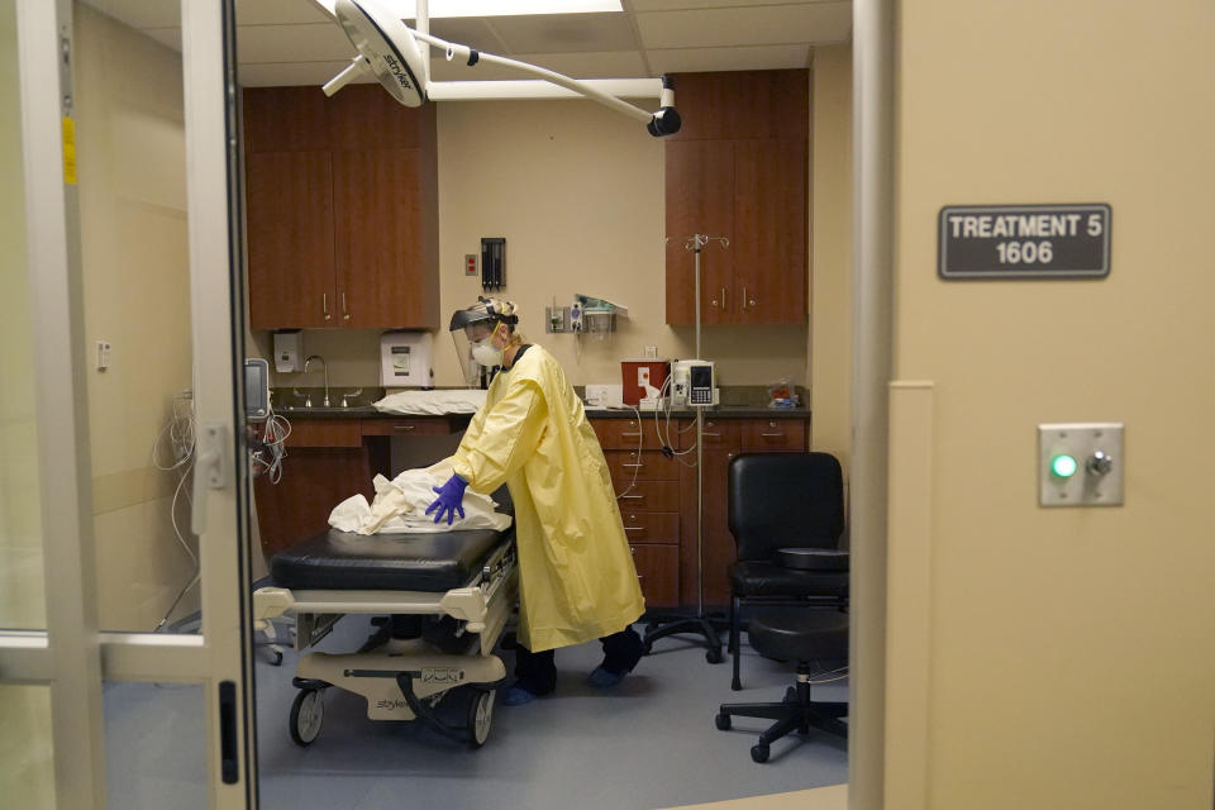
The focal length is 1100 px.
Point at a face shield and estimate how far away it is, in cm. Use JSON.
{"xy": [471, 338], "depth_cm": 420.3}
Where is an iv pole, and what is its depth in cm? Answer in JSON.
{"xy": [697, 620], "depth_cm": 489.3}
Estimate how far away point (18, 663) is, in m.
2.408
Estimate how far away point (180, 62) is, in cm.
233.8
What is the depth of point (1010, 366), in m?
2.219
